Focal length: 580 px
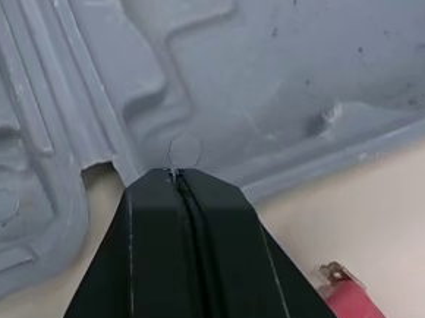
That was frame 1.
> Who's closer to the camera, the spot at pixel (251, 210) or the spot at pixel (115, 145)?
spot at pixel (251, 210)
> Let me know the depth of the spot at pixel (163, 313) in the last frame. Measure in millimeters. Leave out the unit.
61
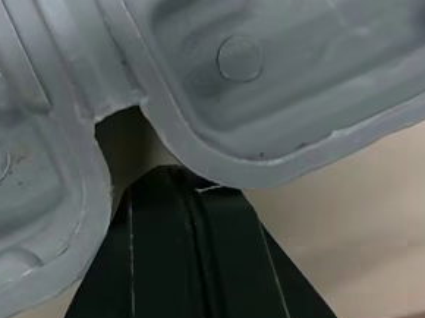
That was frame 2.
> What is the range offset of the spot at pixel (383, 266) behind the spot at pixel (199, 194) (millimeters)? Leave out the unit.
22
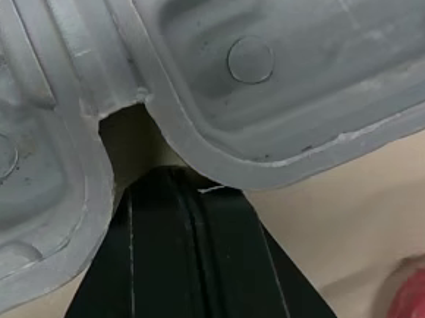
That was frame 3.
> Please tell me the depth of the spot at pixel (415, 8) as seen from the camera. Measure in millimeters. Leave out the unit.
98
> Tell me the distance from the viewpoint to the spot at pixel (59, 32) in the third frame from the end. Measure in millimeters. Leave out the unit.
122
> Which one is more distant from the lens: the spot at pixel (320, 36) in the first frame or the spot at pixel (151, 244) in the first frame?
spot at pixel (320, 36) in the first frame
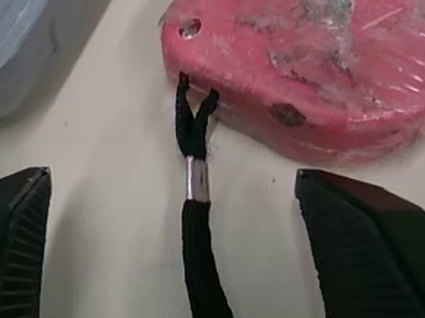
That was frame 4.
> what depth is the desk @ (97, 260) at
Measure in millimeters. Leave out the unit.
108
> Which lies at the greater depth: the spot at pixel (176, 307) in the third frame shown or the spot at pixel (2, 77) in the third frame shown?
spot at pixel (2, 77) in the third frame shown
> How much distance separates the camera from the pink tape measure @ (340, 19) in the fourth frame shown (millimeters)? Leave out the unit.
117
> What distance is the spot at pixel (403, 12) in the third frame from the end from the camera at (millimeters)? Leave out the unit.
96
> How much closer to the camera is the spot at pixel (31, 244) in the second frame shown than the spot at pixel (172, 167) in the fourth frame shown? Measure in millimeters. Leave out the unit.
35
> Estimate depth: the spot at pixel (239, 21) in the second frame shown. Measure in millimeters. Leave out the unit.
93
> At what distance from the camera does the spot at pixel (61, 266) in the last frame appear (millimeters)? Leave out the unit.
107
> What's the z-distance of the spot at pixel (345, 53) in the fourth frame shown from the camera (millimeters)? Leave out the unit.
113
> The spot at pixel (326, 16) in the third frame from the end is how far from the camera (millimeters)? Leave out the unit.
96
